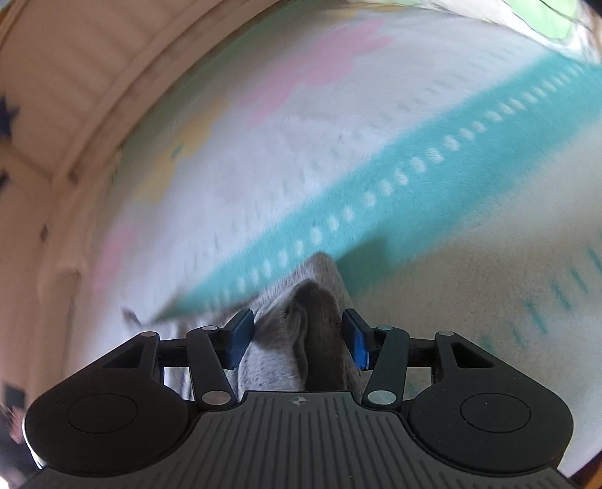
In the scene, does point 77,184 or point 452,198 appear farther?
point 77,184

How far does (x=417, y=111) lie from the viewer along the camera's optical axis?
0.247m

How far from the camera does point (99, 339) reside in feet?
1.458

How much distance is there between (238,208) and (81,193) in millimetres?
1075

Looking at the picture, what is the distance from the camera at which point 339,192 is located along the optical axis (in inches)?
10.35

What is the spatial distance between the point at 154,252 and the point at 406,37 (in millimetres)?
530

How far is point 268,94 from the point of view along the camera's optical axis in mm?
448

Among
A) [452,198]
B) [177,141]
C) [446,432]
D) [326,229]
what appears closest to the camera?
[446,432]

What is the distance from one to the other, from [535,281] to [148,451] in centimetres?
20.6

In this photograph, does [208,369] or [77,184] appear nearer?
[208,369]

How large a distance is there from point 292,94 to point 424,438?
0.460 metres

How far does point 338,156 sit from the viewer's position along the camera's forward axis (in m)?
0.282

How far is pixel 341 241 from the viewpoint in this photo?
237mm

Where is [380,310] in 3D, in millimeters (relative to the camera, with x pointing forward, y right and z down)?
(193, 58, 36)

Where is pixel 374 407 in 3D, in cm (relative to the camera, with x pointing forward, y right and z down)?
(5.7, 1.8, 3.4)

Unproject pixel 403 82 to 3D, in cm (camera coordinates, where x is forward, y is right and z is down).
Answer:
(27.4, 12.6, -21.0)

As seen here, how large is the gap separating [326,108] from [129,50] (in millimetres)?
1060

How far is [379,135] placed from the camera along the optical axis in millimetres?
261

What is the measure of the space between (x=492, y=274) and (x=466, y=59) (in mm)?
268

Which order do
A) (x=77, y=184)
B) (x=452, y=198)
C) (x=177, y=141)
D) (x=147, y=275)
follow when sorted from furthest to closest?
1. (x=77, y=184)
2. (x=177, y=141)
3. (x=147, y=275)
4. (x=452, y=198)

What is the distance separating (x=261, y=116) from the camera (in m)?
0.421

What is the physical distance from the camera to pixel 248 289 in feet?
0.902
